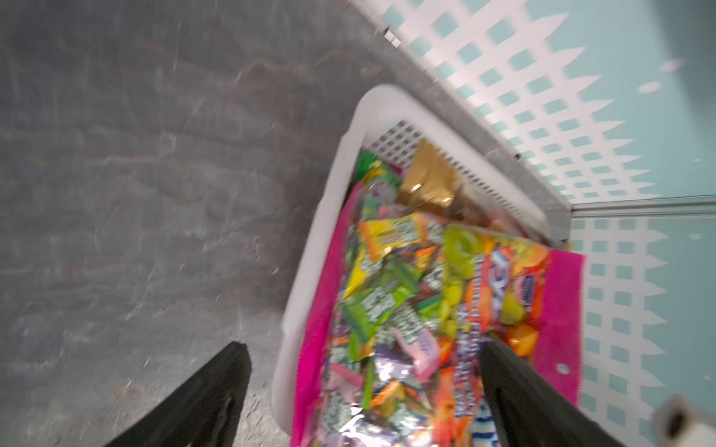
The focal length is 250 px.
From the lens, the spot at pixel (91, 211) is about 8 in away.
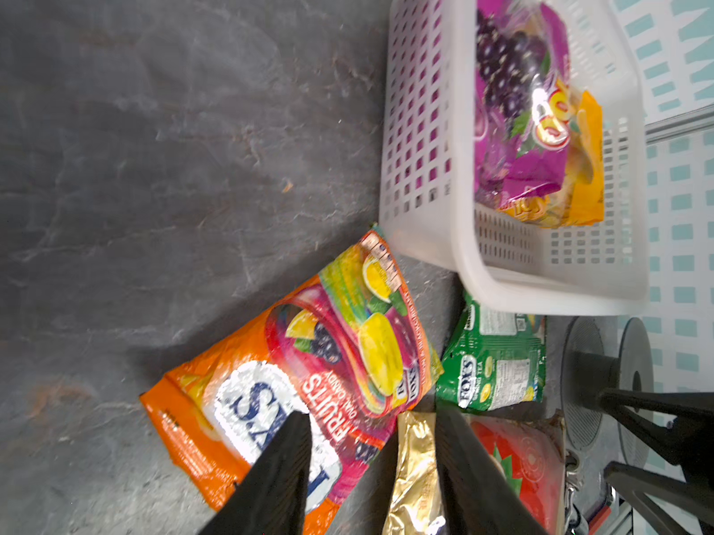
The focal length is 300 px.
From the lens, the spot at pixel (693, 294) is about 22 in away.
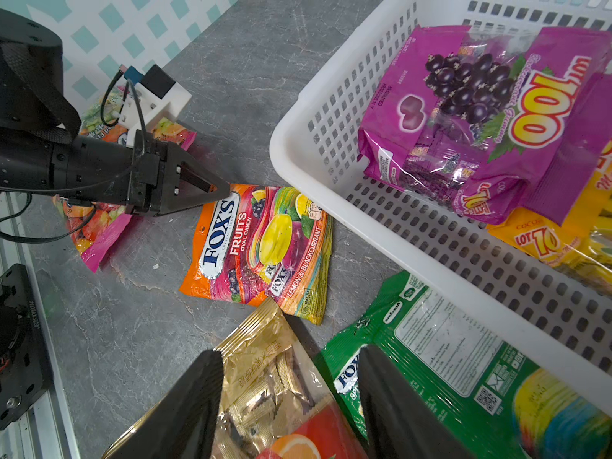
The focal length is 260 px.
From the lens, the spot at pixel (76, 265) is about 14 in away.
